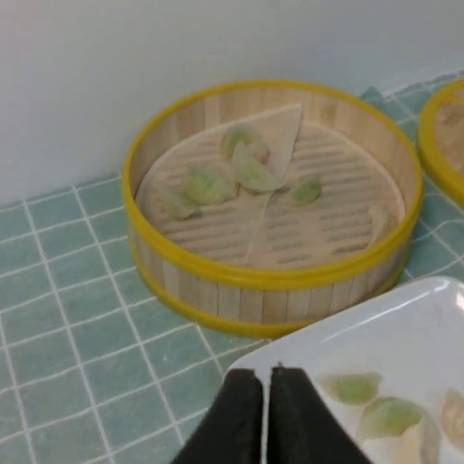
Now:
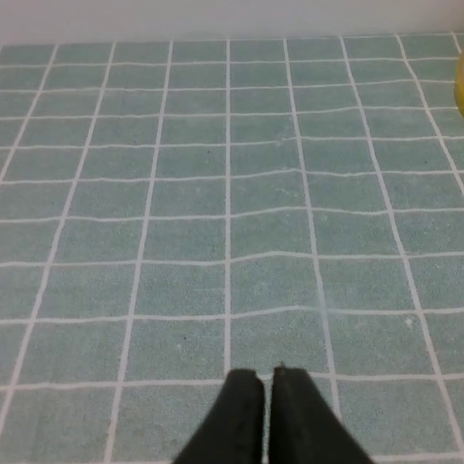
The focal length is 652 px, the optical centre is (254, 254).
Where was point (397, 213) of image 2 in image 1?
[99, 407]
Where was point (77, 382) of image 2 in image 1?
out of view
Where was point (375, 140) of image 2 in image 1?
[73, 327]
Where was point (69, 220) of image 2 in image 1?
out of view
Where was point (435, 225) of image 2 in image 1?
[130, 409]
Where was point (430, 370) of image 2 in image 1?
out of view
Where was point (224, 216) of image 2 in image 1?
out of view
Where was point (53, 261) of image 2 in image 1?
out of view
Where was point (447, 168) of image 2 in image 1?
[134, 341]
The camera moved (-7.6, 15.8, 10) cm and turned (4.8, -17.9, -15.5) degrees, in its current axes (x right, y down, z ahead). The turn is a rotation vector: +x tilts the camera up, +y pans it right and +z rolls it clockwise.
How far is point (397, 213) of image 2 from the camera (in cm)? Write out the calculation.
Same point in image 1: (99, 407)
Lens distortion: small
With the camera's turn undone = (99, 407) rotated by (-4.8, 17.9, 15.5) degrees = (260, 440)
Disparity in y = 440 − 213 = 227 px
Pixels from centre = 440 − 254 = 186 px
Depth = (focal length × move down − pixels from centre × move ahead) / disparity = (652 × 15.8 − 186 × 10) / 227 = (10301.6 − 1860) / 227 = 8441.6 / 227 = 37.2 cm
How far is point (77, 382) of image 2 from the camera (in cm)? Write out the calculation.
Same point in image 1: out of view, so can't triangulate
Depth by eye ≈ 28.2 cm
